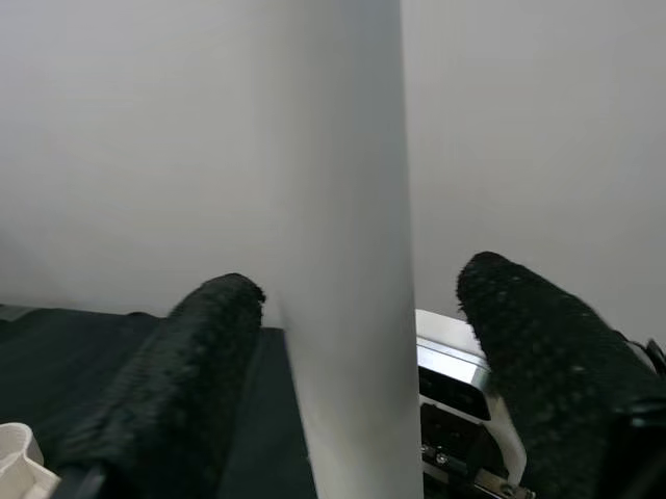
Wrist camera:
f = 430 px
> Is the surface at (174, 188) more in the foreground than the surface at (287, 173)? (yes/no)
no
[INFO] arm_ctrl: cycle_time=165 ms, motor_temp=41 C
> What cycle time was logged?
165 ms
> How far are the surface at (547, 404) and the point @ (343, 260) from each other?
Approximately 0.042 m.
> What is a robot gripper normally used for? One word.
Grasping
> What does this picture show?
Two dark, rough-textured gripper fingers are on either side of a tall white cylindrical post, with a dark cloth, a white part and some equipment near a plain pale wall.
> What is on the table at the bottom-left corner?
A white plastic-looking part
